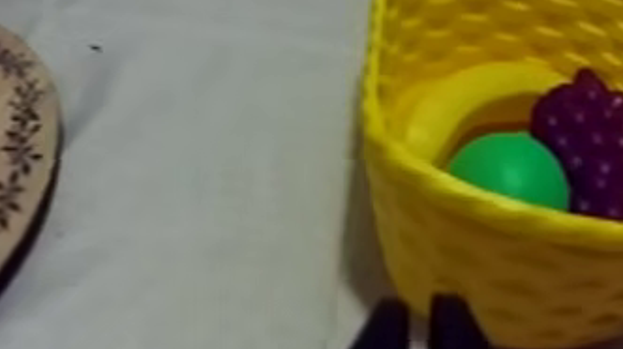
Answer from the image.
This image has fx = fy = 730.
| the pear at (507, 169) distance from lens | 12.5 inches |
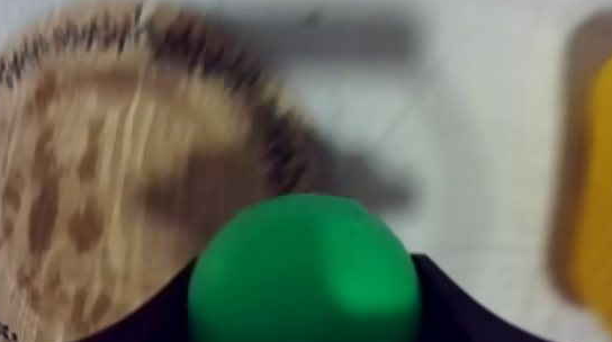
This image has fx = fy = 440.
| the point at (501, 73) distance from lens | 10.0 inches |
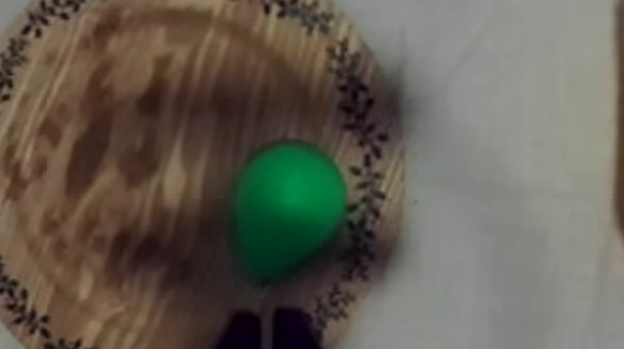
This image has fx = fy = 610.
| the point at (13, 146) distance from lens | 14.8 inches |
